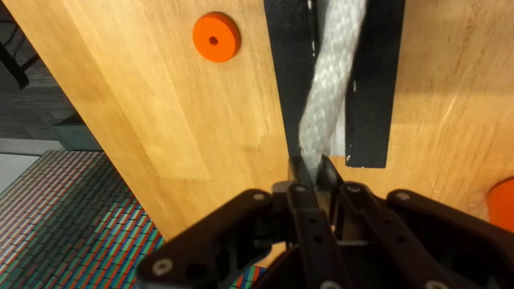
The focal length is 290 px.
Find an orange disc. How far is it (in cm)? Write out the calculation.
Location: (217, 37)
Endpoints: (200, 53), (232, 21)
Size in the image = sqrt((232 - 200)**2 + (53 - 21)**2) = 45 px
True size ~ 3.7 cm
Depth = focal length * true size / size in the image = 290 * 3.7 / 45 = 23.8 cm
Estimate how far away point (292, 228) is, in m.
0.099
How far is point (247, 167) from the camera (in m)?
0.333
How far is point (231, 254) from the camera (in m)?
0.103
